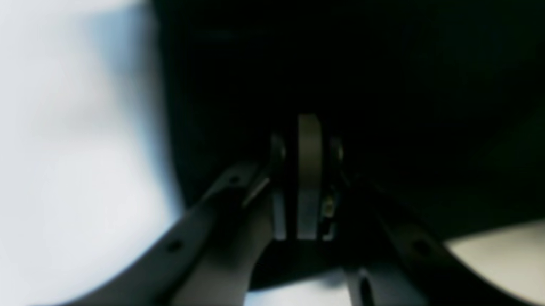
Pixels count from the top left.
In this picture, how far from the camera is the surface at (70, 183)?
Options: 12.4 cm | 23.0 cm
12.4 cm
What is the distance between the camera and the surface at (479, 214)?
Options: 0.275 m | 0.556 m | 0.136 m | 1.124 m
0.136 m
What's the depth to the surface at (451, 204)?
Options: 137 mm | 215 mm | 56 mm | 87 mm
137 mm
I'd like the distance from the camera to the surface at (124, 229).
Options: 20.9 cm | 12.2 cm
12.2 cm
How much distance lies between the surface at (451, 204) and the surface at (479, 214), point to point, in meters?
0.016 m
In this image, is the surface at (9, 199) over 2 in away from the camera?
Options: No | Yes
Yes
